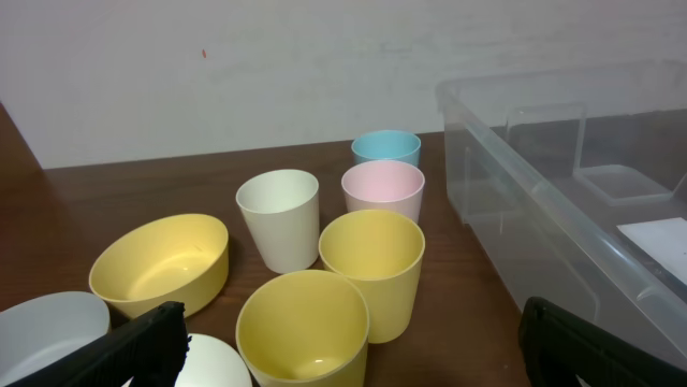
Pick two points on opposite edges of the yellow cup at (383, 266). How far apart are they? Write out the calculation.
Physical size ≈ 9.0 cm
Edge pixels: (351, 212), (411, 313)
Apparent size = √((411 - 351)² + (313 - 212)²) = 117 px
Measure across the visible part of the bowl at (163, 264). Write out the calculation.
Physical size ≈ 11.7 cm
Edge pixels: (92, 267), (227, 264)
Apparent size = √((227 - 92)² + (267 - 264)²) = 135 px
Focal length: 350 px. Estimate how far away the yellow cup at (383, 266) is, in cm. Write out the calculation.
Depth = focal length · physical size / apparent size = 350 · 9.0 / 117 = 26.9 cm
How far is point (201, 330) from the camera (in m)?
0.300
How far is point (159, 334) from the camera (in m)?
0.082
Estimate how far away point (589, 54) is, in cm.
54.9
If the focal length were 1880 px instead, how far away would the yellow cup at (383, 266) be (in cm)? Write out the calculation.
Depth = focal length · physical size / apparent size = 1880 · 9.0 / 117 = 144.6 cm
